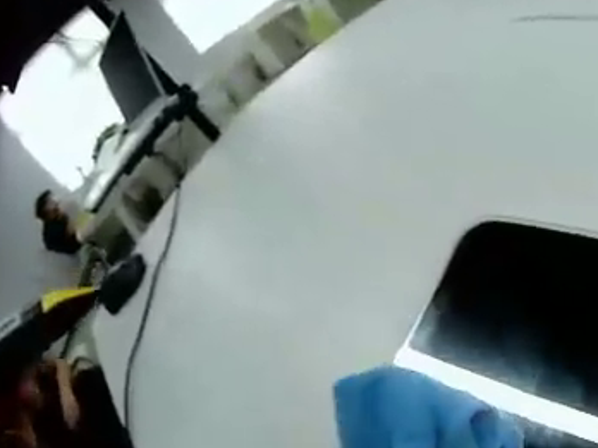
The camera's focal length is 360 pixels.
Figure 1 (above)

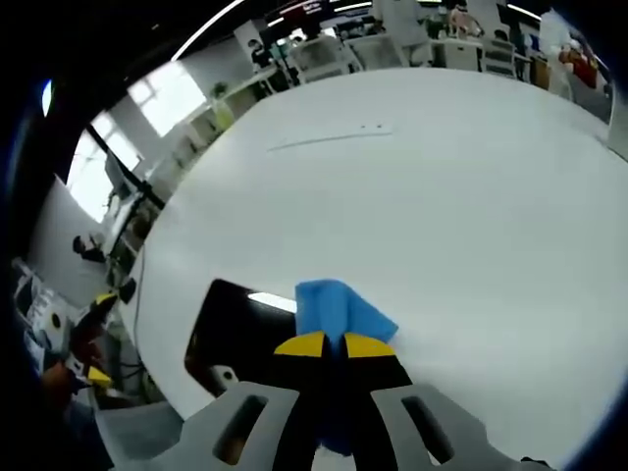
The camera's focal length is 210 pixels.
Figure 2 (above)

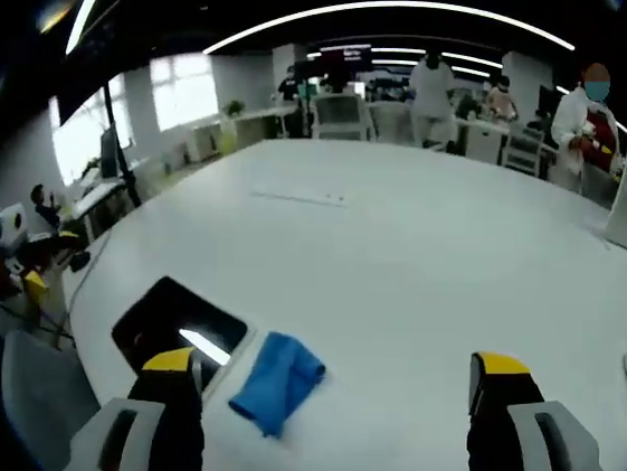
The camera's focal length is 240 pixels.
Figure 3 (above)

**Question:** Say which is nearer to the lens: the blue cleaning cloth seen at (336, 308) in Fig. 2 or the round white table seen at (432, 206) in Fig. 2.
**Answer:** The blue cleaning cloth, I think.

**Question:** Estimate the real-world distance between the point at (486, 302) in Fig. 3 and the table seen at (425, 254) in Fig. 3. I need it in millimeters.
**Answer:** It comes to 131 mm.

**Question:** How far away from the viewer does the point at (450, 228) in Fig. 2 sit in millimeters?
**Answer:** Estimated at 207 mm.

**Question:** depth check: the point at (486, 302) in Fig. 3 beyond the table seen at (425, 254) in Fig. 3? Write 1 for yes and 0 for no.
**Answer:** 0

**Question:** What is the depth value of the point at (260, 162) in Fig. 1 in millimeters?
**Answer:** The depth is 417 mm.

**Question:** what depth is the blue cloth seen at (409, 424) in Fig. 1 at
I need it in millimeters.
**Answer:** Approximately 97 mm.

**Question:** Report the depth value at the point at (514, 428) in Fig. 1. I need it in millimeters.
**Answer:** It's 84 mm away.

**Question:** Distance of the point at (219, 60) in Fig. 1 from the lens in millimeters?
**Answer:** I'd estimate 4405 mm.

